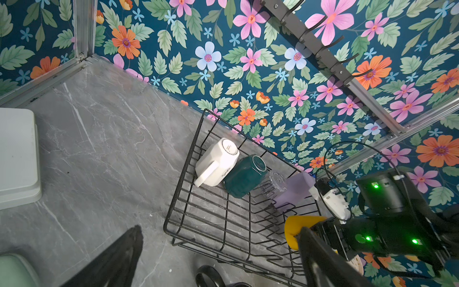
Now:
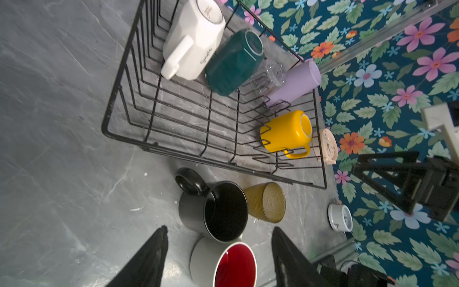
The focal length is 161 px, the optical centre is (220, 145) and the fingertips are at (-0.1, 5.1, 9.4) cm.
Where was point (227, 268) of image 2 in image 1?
out of view
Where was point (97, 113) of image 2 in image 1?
[146, 211]
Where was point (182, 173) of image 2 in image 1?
[203, 271]
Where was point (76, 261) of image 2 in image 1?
out of view
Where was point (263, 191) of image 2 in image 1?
out of view
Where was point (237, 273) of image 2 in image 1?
out of view
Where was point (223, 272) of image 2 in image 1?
out of view
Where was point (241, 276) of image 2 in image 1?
out of view
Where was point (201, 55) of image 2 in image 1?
[223, 172]
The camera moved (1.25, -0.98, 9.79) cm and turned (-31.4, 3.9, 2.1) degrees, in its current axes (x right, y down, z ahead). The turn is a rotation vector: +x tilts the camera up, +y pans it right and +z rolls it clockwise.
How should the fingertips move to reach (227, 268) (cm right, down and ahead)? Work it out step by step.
Same point in image 1: out of view, so can't triangulate
Depth by eye ≈ 28.8 cm
Right of the camera ≈ 1.3 cm
Down from the camera ≈ 20.7 cm
From the fingertips = (right, down, depth) - fingertips = (1.3, 20.7, 28.8) - (-0.1, 5.1, 9.4) = (1.4, 15.6, 19.4) cm
Between the fingers? no
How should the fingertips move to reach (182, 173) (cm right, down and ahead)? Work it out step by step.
Same point in image 1: (203, 271)
Lens distortion: small
Without the rotation = (203, 271) rotated by (31.4, -3.9, -2.1) degrees = (199, 165)
Shift in x = 199 - 182 = 17 px
Pixels from centre = 199 - 220 = -21 px
Depth = (focal length × move right - pixels from centre × move ahead) / shift = (161 × 1.25 - (-21) × 9.79) / 17 = (201.25 - (-205.59)) / 17 = 406.84 / 17 = 23.9 cm
Right of the camera ≈ -5.6 cm
Down from the camera ≈ 4.0 cm
From the fingertips = (right, down, depth) - fingertips = (-5.6, 4.0, 23.9) - (-0.1, 5.1, 9.4) = (-5.5, -1.1, 14.5) cm
Between the fingers? no
